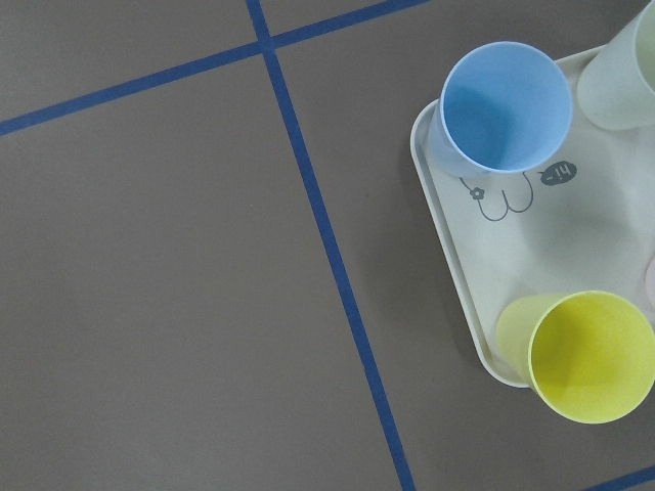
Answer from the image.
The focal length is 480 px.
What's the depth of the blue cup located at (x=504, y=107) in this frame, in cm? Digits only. 33.7
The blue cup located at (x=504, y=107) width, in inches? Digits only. 3.1
